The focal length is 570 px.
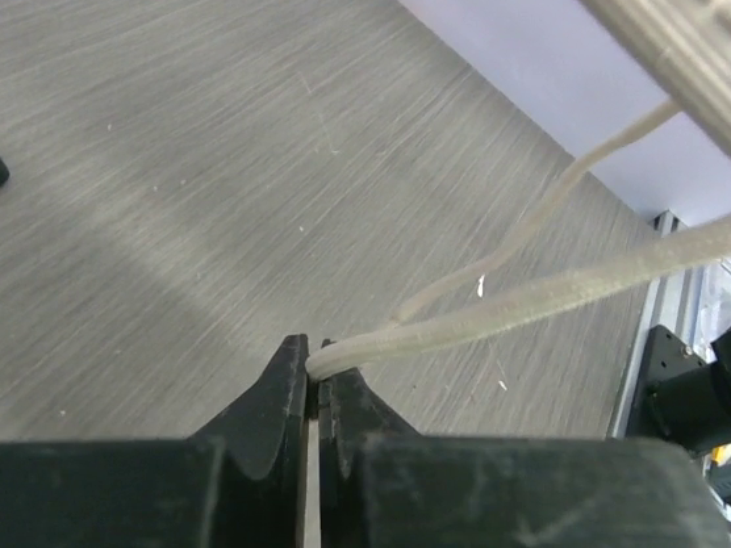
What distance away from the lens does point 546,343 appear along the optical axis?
493 mm

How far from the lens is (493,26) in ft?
2.182

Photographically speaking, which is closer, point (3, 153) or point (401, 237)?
point (3, 153)

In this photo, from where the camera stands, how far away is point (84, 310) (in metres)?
0.315

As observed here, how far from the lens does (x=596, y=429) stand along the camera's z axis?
0.470 metres

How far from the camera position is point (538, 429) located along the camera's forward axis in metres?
0.439

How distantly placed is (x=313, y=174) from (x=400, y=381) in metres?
0.182

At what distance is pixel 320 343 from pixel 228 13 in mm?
331

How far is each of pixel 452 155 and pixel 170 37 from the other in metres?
0.282

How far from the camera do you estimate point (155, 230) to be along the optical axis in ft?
1.193

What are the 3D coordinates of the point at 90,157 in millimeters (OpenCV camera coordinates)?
(-185, -79, 368)

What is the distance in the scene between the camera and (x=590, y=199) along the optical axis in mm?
658

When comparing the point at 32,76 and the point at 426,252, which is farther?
the point at 426,252

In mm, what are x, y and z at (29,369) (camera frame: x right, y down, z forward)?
(-177, 51, 284)

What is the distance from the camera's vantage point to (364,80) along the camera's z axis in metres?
0.563

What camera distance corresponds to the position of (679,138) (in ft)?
2.200

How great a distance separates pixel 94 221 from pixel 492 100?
0.480 meters

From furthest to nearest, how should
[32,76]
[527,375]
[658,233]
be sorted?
[658,233] → [527,375] → [32,76]

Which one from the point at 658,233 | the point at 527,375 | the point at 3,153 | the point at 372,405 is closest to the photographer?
the point at 372,405

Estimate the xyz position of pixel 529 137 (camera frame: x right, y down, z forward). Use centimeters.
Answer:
(18.4, -15.5, 66.1)

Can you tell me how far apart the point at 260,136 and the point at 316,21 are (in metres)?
0.192

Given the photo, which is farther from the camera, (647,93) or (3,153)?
(647,93)

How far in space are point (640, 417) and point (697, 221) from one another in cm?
34.3
